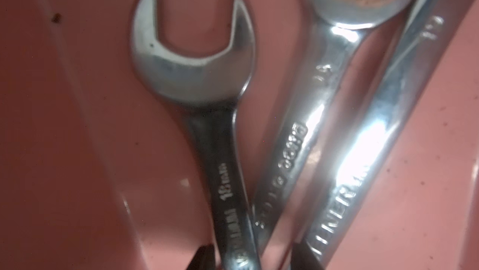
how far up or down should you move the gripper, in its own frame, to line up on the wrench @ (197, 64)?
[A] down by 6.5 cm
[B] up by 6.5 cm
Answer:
B
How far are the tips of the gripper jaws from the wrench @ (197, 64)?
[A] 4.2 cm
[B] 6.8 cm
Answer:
B
